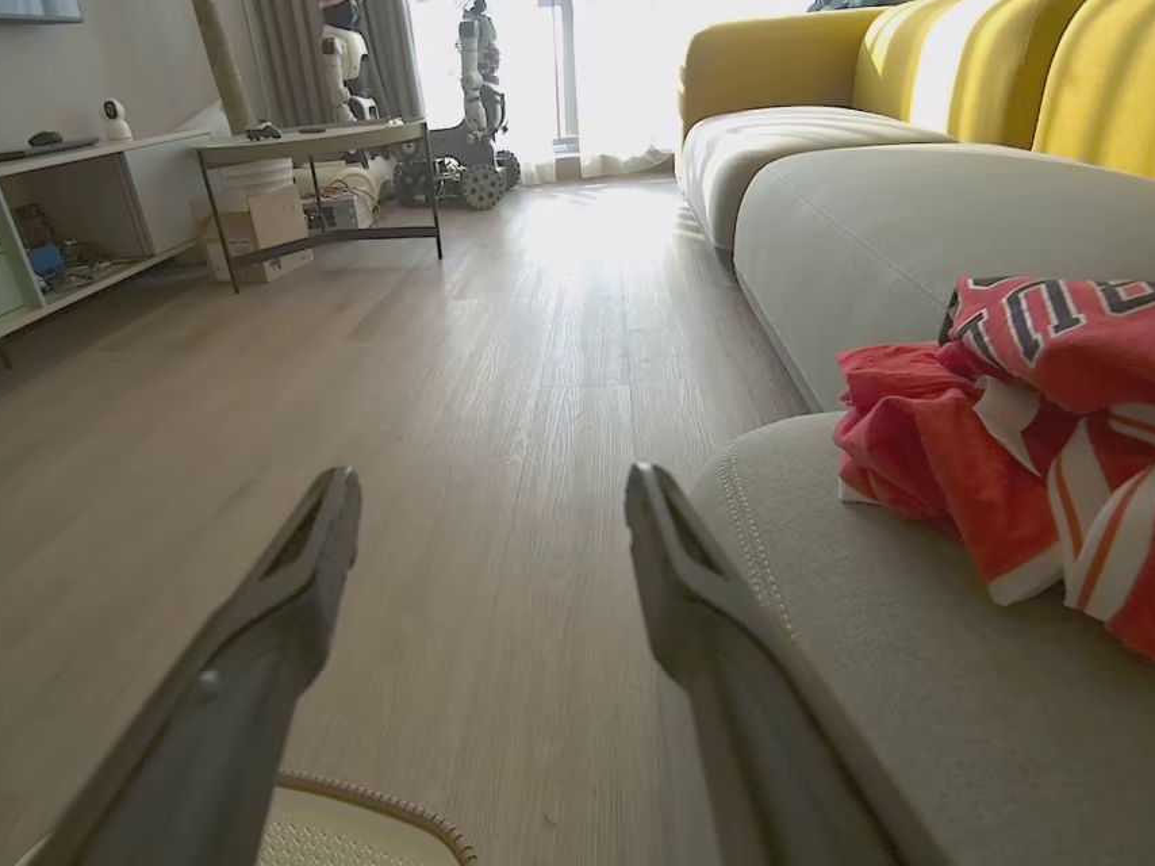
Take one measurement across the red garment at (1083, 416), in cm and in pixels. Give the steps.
Physical span ≈ 14.1 cm
Endpoints: (1016, 600), (1134, 282)
Apparent span = √((1134 - 1016)² + (600 - 282)²) = 339 px
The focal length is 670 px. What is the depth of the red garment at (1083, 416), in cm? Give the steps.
Distance = focal length × physical span / apparent span = 670 × 14.1 / 339 = 27.9 cm
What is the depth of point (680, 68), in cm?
275.5
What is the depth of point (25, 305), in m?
1.72
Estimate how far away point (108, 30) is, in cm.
255.2
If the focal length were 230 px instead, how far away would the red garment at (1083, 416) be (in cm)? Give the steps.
Distance = focal length × physical span / apparent span = 230 × 14.1 / 339 = 9.6 cm
